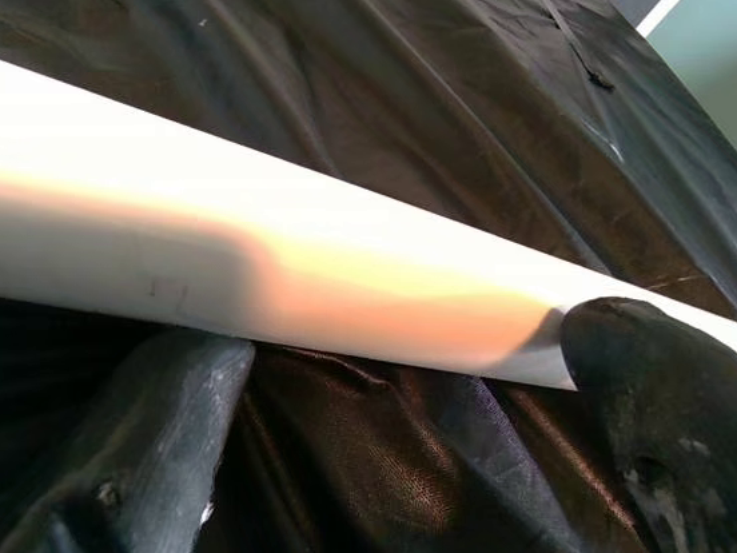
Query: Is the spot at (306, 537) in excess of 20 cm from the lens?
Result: no
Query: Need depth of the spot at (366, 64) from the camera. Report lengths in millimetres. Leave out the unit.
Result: 175
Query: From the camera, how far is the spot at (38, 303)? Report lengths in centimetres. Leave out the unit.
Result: 8.3
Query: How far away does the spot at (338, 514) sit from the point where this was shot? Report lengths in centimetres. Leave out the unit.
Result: 8.7
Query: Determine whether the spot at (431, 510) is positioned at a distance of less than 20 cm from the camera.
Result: yes
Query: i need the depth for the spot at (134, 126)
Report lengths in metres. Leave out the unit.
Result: 0.072
